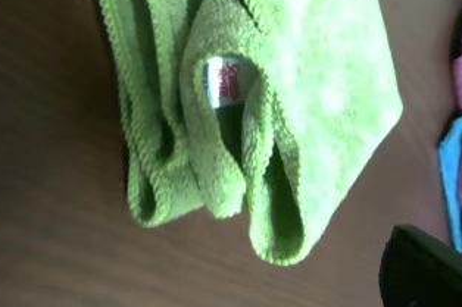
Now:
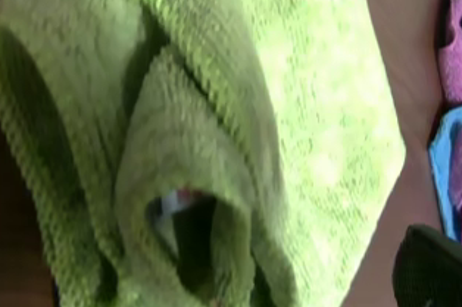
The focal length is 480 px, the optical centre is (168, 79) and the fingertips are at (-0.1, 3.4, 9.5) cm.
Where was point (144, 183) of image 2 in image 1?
[204, 49]
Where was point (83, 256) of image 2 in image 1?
[151, 123]
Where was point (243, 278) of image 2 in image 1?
[265, 145]
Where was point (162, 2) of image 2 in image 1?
out of view
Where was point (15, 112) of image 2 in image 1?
[115, 11]
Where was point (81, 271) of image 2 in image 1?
[149, 133]
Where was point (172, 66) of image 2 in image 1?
out of view
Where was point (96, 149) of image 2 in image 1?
[169, 37]
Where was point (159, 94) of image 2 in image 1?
[214, 4]
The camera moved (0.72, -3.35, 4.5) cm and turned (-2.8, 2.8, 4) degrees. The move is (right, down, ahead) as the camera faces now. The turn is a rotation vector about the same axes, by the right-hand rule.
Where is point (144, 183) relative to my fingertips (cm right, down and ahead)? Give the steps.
Match in image 1: (204, 49)
Lens distortion: small
With the camera's turn undone = (204, 49) rotated by (2.8, -2.8, -4) degrees = (178, 24)
Disparity in y = 24 - 183 = -159 px
Pixels from centre = 24 - 79 = -55 px
Depth = (focal length × move down - pixels from centre × move ahead) / disparity = (480 × (-3.35) - (-55) × 4.5) / (-159) = (-1608 - (-247.5)) / (-159) = -1360.5 / (-159) = 8.6 cm
Right of the camera = (x - centre x) × depth / focal length = (144 - 168) × 8.6 / 480 = -0.4 cm
Down from the camera = (y - centre y) × depth / focal length = (183 - 79) × 8.6 / 480 = 1.9 cm
From the fingertips = (right, down, depth) - fingertips = (-0.4, 1.9, 8.6) - (-0.1, 3.4, 9.5) = (-0.3, -1.5, -0.9) cm
Between the fingers? maybe
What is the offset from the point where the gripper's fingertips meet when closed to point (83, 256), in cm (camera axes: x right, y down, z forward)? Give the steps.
Match in image 1: (151, 123)
Lens distortion: small
With the camera's turn undone = (151, 123) rotated by (2.8, -2.8, -4) degrees = (130, 101)
Disparity in y = 101 - 256 = -155 px
Pixels from centre = 101 - 79 = 22 px
Depth = (focal length × move down - pixels from centre × move ahead) / disparity = (480 × (-3.35) - 22 × 4.5) / (-155) = (-1608 - 99) / (-155) = -1707 / (-155) = 11.0 cm
Right of the camera = (x - centre x) × depth / focal length = (83 - 168) × 11.0 / 480 = -1.9 cm
Down from the camera = (y - centre y) × depth / focal length = (256 - 79) × 11.0 / 480 = 4.1 cm
From the fingertips = (right, down, depth) - fingertips = (-1.9, 4.1, 11.0) - (-0.1, 3.4, 9.5) = (-1.8, 0.7, 1.5) cm
Between the fingers? maybe
